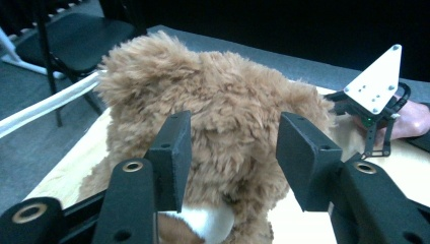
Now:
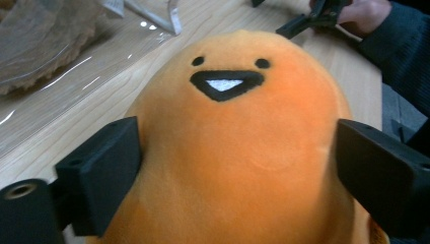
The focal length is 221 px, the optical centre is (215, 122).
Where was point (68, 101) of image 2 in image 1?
out of view
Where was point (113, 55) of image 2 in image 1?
out of view
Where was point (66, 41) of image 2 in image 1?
out of view
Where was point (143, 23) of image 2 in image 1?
hidden
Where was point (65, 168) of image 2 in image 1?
on the gripper
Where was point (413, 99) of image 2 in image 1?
out of view
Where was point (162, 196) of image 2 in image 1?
out of view
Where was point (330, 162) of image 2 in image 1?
out of view
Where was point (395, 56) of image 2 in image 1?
out of view
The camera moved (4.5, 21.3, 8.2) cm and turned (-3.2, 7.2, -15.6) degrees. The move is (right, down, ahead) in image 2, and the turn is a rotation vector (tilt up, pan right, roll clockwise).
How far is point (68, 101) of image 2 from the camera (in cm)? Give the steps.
Same point in image 1: out of view, so can't triangulate
Estimated depth ≈ 17.1 cm
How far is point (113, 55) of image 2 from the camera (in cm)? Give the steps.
Same point in image 1: out of view, so can't triangulate
Estimated depth ≈ 20.9 cm
